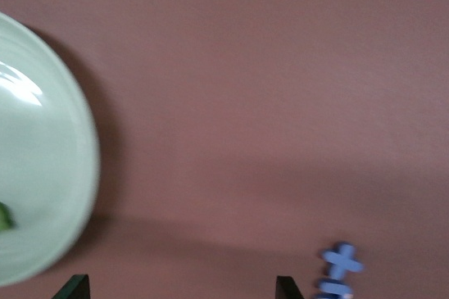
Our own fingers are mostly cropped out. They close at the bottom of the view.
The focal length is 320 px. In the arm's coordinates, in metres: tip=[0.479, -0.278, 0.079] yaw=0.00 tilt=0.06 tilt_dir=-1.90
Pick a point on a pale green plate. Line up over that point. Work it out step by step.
Pale green plate: at (18, 142)
Spot straight below the gripper: (191, 237)
Error right in the picture ≈ -0.125 m
Error up in the picture ≈ 0.078 m
Picture right, in the arm's axes = (cos(yaw), sin(yaw)) = (cos(0.00), sin(0.00)) = (1.000, 0.000)
Picture up, in the arm's axes = (-sin(yaw), cos(yaw)) = (0.000, 1.000)
Move = error right * picture right + error up * picture up = -0.125 * (1.000, 0.000) + 0.078 * (0.000, 1.000) = (-0.125, 0.078) m
New position = tip + move = (0.479, -0.278) + (-0.125, 0.078) = (0.354, -0.200) m
Distance to move = sqrt((-0.125)^2 + 0.078^2) = 0.147 m
Lined up before the move (within 0.02 m)? 0.147 >= 0.02, so no
